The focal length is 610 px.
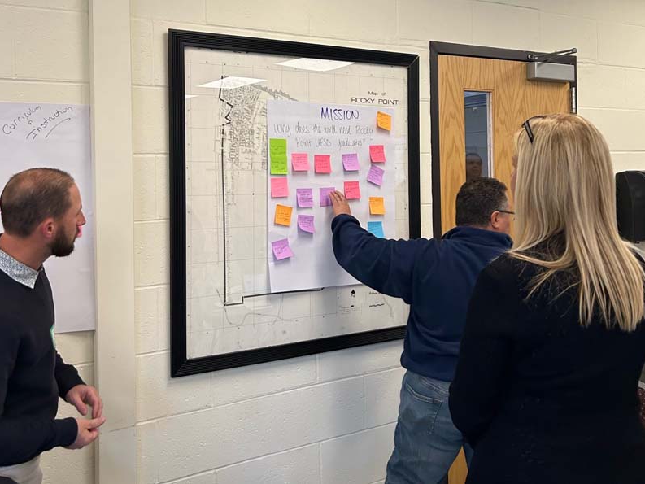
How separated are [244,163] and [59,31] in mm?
661

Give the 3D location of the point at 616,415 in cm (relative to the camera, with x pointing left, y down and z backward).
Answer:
(-58, 34, -120)

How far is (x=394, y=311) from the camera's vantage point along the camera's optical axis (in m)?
2.38

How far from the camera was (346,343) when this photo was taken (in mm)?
2252

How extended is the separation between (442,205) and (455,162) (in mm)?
191

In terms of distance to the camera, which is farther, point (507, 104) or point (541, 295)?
point (507, 104)

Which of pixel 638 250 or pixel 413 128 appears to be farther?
pixel 413 128

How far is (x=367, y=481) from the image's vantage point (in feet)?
7.74

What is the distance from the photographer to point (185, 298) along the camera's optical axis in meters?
1.94

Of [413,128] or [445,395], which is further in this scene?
[413,128]

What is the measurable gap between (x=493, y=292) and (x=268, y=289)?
41.6 inches

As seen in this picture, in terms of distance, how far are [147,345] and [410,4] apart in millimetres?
1599

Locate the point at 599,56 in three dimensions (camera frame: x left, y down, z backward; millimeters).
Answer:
(-1323, -885, -2909)

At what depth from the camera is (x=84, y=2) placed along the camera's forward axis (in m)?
1.78

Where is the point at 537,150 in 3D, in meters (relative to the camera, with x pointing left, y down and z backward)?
(-0.43, -0.18, -1.21)

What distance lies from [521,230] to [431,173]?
4.08 feet

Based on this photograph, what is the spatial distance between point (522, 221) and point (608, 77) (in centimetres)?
210

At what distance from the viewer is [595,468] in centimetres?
118

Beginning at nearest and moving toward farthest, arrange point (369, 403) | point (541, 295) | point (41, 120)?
point (541, 295)
point (41, 120)
point (369, 403)

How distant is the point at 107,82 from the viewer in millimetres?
1774

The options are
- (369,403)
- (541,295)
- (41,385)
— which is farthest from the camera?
(369,403)

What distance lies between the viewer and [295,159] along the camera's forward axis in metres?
2.12

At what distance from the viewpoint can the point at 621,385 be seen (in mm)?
1201
